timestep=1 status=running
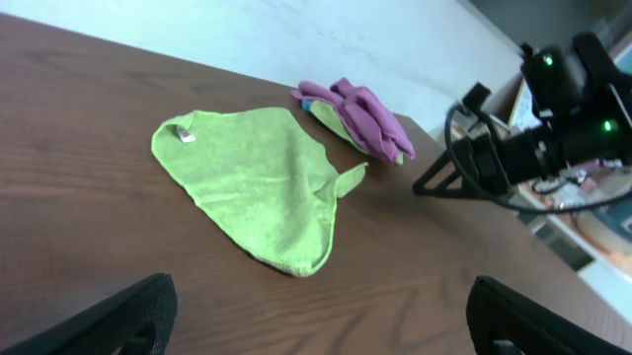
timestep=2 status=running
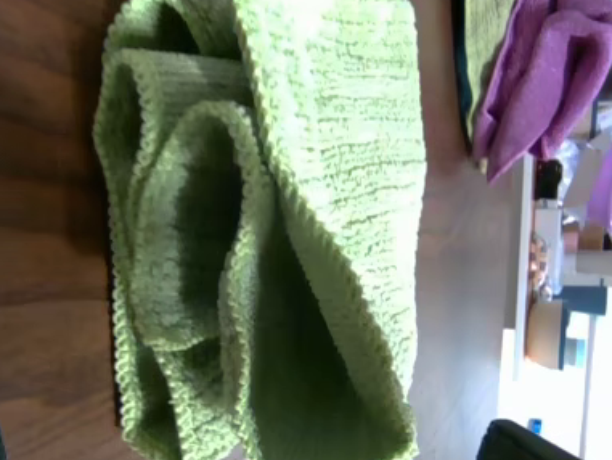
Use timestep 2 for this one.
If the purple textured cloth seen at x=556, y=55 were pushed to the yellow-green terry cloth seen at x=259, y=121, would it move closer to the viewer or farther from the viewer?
closer
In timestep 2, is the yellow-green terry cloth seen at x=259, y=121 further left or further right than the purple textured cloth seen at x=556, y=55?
left
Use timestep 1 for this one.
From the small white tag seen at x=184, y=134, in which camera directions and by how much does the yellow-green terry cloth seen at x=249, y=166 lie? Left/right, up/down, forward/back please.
right: 78 mm, down: 40 mm and forward: 25 mm
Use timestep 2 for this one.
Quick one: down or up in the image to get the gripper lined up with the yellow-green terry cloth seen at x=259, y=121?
up
